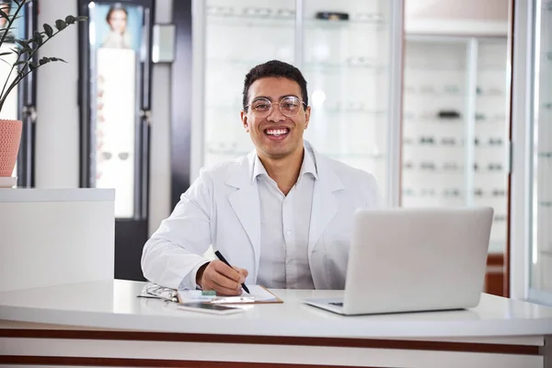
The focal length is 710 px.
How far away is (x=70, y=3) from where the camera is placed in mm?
4621

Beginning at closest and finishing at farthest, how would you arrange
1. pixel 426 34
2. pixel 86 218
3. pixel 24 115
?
pixel 86 218, pixel 24 115, pixel 426 34

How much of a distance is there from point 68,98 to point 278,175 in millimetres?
2553

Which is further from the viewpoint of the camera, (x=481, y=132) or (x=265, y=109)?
(x=481, y=132)

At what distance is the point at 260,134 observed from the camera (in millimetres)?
2496

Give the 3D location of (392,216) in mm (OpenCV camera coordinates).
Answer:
(255, 72, 1551)

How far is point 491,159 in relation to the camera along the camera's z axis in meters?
6.57

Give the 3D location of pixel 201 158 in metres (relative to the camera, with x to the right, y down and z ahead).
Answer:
(-0.49, -0.16, 4.61)

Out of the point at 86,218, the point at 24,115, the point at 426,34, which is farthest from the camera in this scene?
the point at 426,34

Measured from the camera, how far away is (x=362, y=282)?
1.57 metres

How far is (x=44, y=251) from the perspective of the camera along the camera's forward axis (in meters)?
2.09

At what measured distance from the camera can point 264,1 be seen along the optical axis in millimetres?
4750

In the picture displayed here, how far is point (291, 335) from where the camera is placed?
156 centimetres

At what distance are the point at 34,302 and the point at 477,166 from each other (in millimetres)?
5406

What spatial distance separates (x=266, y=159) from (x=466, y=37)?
442cm

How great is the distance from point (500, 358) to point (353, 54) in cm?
364

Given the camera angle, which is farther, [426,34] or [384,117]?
[426,34]

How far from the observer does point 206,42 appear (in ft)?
15.6

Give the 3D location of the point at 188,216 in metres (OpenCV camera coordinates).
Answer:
(-0.30, 0.11, 2.43)

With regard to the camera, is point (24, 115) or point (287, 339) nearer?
point (287, 339)

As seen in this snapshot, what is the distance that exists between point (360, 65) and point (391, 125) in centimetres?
53

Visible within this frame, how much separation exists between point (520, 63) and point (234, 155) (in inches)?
76.8

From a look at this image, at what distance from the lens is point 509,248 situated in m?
4.45
